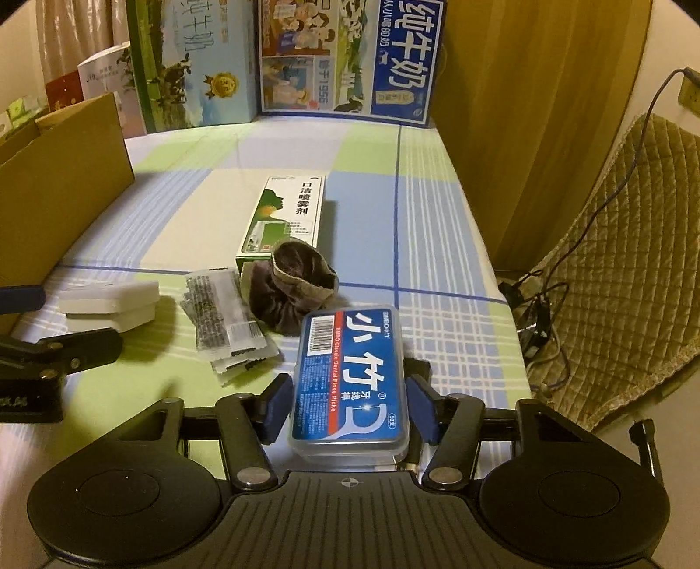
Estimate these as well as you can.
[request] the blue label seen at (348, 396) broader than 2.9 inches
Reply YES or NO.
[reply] NO
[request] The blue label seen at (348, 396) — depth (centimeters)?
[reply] 12.7 centimeters
